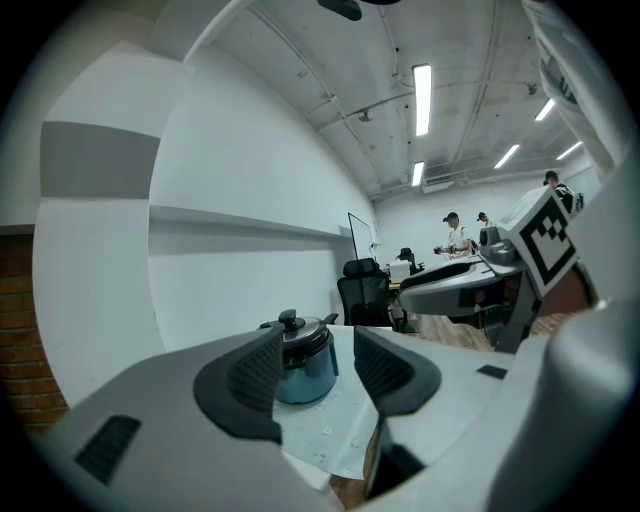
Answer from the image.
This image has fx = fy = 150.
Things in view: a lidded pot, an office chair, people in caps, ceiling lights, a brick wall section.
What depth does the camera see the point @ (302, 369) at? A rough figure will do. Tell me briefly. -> Roughly 0.3 metres from the viewpoint.
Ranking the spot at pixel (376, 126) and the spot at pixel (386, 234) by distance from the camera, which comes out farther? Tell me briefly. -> The spot at pixel (386, 234) is further.
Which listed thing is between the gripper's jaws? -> Pot
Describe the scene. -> A wide-angle view from a gripper shows its two dark-padded jaws in front of a lidded pot on a pale surface. Beyond it is a white-walled room with a black office chair and a few people wearing caps. Long bright lights hang from the ceiling.
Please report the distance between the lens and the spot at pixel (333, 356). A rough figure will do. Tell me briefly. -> 0.4 metres or so.
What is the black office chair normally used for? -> Sitting at a desk
